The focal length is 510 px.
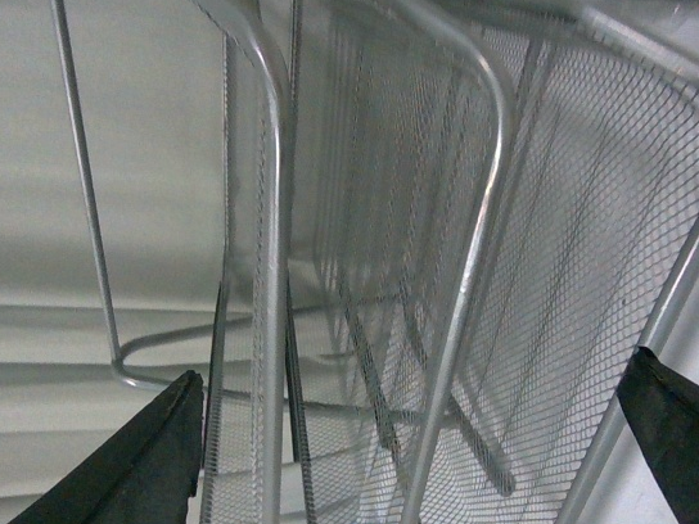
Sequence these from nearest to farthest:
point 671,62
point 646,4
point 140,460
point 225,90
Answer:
1. point 140,460
2. point 671,62
3. point 646,4
4. point 225,90

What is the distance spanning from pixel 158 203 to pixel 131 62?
123 millimetres

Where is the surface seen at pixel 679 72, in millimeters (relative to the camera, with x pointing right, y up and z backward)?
(82, 47, -126)

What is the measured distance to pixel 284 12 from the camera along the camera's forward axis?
1.379 feet

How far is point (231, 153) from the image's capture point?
0.47m

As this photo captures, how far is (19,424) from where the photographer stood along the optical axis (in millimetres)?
504

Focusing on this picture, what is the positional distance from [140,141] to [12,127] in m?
0.10

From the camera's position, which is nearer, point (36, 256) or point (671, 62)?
point (671, 62)

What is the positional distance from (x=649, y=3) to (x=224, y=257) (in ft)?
1.29

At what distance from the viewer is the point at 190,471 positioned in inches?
3.58

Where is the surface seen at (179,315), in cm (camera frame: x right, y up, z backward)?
(-16.3, -5.1, -49.0)

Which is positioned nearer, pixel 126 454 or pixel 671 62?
pixel 126 454

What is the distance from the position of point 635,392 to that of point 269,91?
0.10 meters

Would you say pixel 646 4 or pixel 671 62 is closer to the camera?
pixel 671 62

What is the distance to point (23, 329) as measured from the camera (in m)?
0.46

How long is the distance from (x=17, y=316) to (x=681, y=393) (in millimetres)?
511

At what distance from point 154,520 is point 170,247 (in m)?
0.43

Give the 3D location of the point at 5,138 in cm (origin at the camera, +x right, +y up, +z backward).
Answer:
(-27.6, 10.0, -40.7)

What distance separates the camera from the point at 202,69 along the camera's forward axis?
0.42m

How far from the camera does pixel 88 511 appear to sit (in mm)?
65

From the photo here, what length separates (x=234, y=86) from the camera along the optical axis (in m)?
0.44

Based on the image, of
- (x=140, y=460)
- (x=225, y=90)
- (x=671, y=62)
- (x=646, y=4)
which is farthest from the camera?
(x=225, y=90)

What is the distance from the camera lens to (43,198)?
17.16 inches
